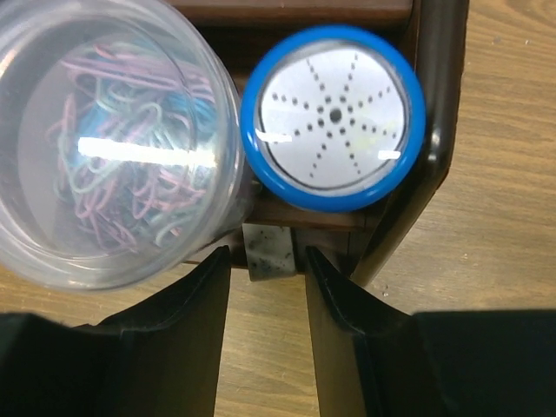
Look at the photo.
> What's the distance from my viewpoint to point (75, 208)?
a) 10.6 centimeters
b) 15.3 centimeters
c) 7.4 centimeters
c) 7.4 centimeters
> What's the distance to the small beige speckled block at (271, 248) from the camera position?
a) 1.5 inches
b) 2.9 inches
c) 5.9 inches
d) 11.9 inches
c) 5.9 inches
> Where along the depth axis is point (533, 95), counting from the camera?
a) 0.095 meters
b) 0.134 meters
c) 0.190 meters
c) 0.190 meters
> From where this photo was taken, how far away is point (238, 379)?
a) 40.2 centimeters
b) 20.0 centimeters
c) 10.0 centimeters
b) 20.0 centimeters
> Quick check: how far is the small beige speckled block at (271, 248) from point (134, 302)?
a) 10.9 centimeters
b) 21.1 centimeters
a) 10.9 centimeters
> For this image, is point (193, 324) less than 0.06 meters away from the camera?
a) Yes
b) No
b) No
